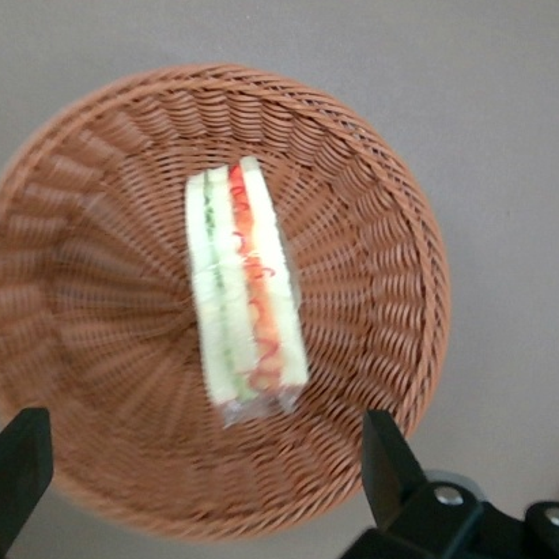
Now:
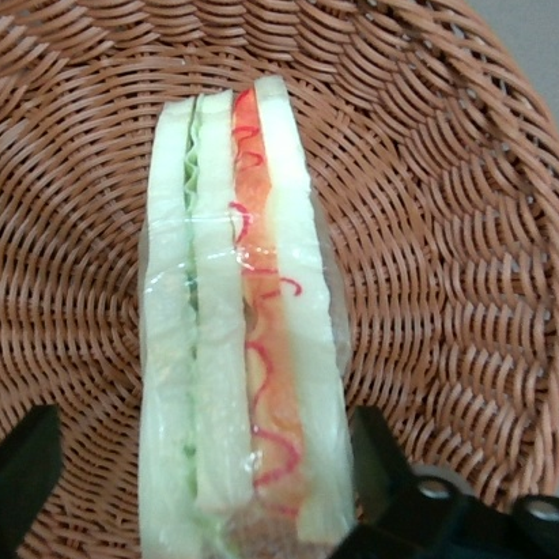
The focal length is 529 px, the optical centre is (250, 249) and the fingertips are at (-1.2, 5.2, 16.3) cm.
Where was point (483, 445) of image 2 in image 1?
[398, 361]
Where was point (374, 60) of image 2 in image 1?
[307, 140]
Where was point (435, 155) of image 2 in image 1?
[351, 190]
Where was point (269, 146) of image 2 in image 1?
[251, 198]
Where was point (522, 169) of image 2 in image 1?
[394, 197]
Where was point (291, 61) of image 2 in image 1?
[260, 142]
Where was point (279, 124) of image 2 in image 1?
[255, 185]
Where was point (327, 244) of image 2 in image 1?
[288, 249]
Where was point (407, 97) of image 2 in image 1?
[329, 159]
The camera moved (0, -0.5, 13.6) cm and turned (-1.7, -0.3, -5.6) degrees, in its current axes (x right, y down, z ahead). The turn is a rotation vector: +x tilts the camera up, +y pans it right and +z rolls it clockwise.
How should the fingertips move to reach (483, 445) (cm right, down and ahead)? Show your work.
Same point in image 1: (398, 361)
Lens distortion: small
Corrected for the turn = (398, 361) rotated by (1.7, 0.3, 5.6) degrees = (389, 359)
Parallax in x = 389 − 483 = -94 px
Pixels from centre = 389 − 250 = 139 px
Depth = (focal length × move right − pixels from centre × move ahead) ÷ parallax = (529 × 0 − 139 × 13.6) ÷ (-94) = (0 − 1890.4) ÷ (-94) = -1890.4 ÷ (-94) = 20.1 cm
Right of the camera = (x − centre x) × depth ÷ focal length = (483 − 250) × 20.1 ÷ 529 = 8.9 cm
Down from the camera = (y − centre y) × depth ÷ focal length = (445 − 249) × 20.1 ÷ 529 = 7.4 cm
From the fingertips = (right, down, depth) − fingertips = (8.9, 7.4, 20.1) − (-1.2, 5.2, 16.3) = (10.1, 2.2, 3.8) cm
Between the fingers? no
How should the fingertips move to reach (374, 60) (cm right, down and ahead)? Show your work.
Same point in image 1: (307, 140)
Lens distortion: small
Corrected for the turn = (307, 140) rotated by (1.7, 0.3, 5.6) degrees = (321, 130)
Parallax in y = 130 − 60 = 70 px
Pixels from centre = 130 − 249 = -119 px
Depth = (focal length × move down − pixels from centre × move ahead) ÷ parallax = (529 × (-0.5) − (-119) × 13.6) ÷ 70 = (-264.5 − (-1618.4)) ÷ 70 = 1353.9 ÷ 70 = 19.3 cm
Right of the camera = (x − centre x) × depth ÷ focal length = (374 − 250) × 19.3 ÷ 529 = 4.5 cm
Down from the camera = (y − centre y) × depth ÷ focal length = (60 − 249) × 19.3 ÷ 529 = -6.9 cm
From the fingertips = (right, down, depth) − fingertips = (4.5, -6.9, 19.3) − (-1.2, 5.2, 16.3) = (5.7, -12.1, 3.0) cm
Between the fingers? no
